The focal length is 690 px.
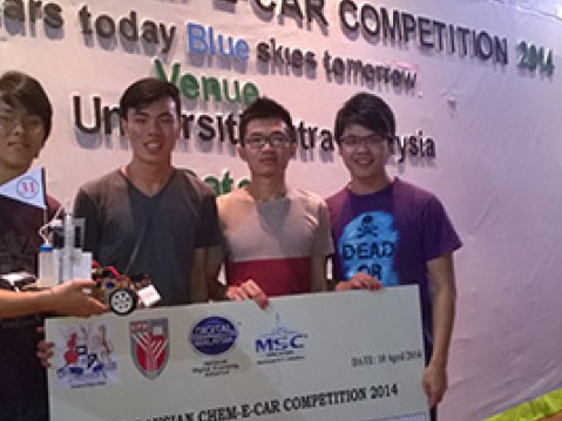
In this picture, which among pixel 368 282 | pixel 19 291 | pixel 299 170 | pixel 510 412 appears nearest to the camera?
pixel 19 291

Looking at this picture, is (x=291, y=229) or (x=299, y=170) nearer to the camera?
(x=291, y=229)

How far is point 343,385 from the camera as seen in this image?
6.27ft

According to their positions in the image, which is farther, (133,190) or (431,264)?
(431,264)

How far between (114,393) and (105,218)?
44cm

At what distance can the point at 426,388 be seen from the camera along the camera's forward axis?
2.02 m

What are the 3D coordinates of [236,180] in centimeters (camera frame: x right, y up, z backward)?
(-16, 11, -246)

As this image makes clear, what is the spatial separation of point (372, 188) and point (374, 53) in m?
0.96

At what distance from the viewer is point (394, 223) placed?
218 cm

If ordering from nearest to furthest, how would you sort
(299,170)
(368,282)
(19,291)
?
1. (19,291)
2. (368,282)
3. (299,170)

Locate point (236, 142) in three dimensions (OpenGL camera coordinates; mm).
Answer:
(-159, 242, -2469)

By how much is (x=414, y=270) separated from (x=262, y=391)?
2.18 ft

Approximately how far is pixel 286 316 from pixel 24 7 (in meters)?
1.17

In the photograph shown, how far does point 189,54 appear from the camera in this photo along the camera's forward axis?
235cm

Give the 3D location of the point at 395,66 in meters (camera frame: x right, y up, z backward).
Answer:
(0.49, 0.62, -3.05)

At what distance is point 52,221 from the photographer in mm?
1716

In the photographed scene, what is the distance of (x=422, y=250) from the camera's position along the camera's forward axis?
2223 millimetres

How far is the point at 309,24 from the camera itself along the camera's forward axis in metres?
2.73

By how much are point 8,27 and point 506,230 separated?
260 cm

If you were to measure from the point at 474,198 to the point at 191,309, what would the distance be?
6.76ft

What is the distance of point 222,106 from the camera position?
7.99ft

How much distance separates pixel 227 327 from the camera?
1775 mm

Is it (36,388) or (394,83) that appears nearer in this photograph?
(36,388)
